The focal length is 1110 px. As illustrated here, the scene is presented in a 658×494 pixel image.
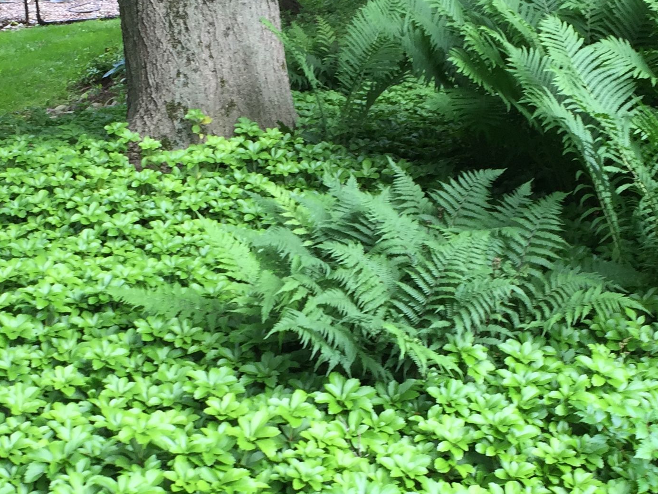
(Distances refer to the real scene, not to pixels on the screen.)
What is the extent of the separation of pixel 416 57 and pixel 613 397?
2.87 metres

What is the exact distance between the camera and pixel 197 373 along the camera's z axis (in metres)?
3.30

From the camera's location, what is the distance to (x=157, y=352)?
3.55 meters

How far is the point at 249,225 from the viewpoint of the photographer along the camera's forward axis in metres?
4.90

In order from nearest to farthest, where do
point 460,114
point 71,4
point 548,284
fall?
point 548,284 < point 460,114 < point 71,4

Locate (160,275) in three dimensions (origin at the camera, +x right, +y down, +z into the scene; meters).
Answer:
(-0.65, 0.11, 4.26)

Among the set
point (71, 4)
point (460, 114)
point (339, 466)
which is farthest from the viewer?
point (71, 4)

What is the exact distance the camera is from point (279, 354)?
140 inches

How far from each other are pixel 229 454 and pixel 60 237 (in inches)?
89.1

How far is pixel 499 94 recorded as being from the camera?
467 cm

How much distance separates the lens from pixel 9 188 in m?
5.55

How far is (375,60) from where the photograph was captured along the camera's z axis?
594 cm

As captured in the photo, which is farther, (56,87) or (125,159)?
(56,87)

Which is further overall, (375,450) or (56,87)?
(56,87)

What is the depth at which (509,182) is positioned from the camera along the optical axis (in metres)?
5.35

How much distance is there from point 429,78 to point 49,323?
2.59 metres

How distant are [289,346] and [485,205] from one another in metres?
1.01

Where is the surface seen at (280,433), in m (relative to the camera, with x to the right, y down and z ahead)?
(-0.13, 0.50, 2.95)

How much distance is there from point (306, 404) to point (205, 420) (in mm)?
322

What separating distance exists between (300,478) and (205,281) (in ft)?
4.79

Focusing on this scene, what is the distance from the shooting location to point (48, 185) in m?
5.55

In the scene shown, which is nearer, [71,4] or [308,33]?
[308,33]

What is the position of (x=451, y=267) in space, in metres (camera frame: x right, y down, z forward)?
(0.39, 0.07, 3.59)
